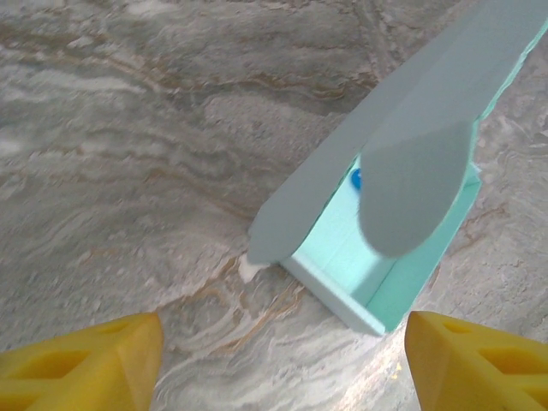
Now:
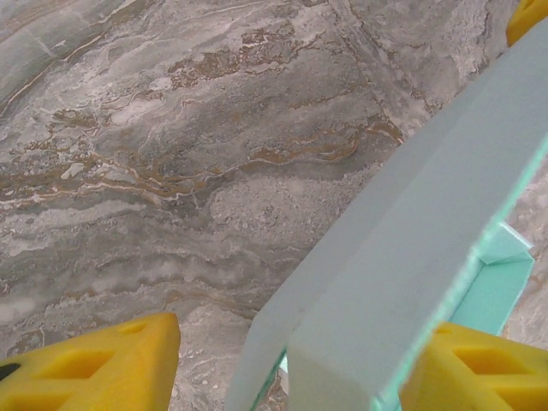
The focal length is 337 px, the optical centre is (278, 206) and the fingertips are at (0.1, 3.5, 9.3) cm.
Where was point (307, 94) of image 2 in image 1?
[311, 39]
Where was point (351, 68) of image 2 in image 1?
[353, 28]
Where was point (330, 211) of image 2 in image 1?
[311, 138]
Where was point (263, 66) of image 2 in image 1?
[276, 4]
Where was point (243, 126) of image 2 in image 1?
[248, 49]
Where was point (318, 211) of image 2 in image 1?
[301, 136]
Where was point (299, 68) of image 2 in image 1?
[308, 15]
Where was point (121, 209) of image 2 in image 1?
[121, 87]
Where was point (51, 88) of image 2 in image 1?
out of view
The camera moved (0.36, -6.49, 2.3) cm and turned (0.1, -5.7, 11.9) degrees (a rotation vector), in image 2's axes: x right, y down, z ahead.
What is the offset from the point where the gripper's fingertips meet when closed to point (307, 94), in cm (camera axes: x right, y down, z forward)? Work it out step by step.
Same point in image 1: (311, 39)
Lens distortion: small
Corrected for the turn = (311, 39) rotated by (-0.1, 5.7, -11.9) degrees = (309, 31)
Parallax in y = 31 - 94 = -63 px
Pixels from centre = 31 - 206 = -175 px
Depth = (focal length · move down - pixels from centre · move ahead) / parallax = (337 · (-6.49) - (-175) · 2.3) / (-63) = (-2187.13 - (-402.5)) / (-63) = -1784.63 / (-63) = 28.3 cm
Right of the camera = (x - centre x) · depth / focal length = (307 - 278) · 28.3 / 337 = 2.4 cm
Down from the camera = (y - centre y) · depth / focal length = (94 - 206) · 28.3 / 337 = -9.4 cm
From the fingertips = (right, down, depth) - fingertips = (2.4, -9.4, 28.3) - (0.1, 3.5, 9.3) = (2.3, -12.9, 19.0) cm
Between the fingers? no
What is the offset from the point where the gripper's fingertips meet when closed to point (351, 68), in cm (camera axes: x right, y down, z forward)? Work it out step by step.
Same point in image 1: (353, 28)
Lens distortion: small
Corrected for the turn = (353, 28) rotated by (-0.1, 5.7, -11.9) degrees = (349, 9)
Parallax in y = 9 - 68 = -59 px
Pixels from centre = 9 - 206 = -197 px
Depth = (focal length · move down - pixels from centre · move ahead) / parallax = (337 · (-6.49) - (-197) · 2.3) / (-59) = (-2187.13 - (-453.1)) / (-59) = -1734.03 / (-59) = 29.4 cm
Right of the camera ≈ 6.5 cm
Down from the camera ≈ -12.2 cm
From the fingertips = (right, down, depth) - fingertips = (6.5, -12.2, 29.4) - (0.1, 3.5, 9.3) = (6.4, -15.7, 20.1) cm
Between the fingers? no
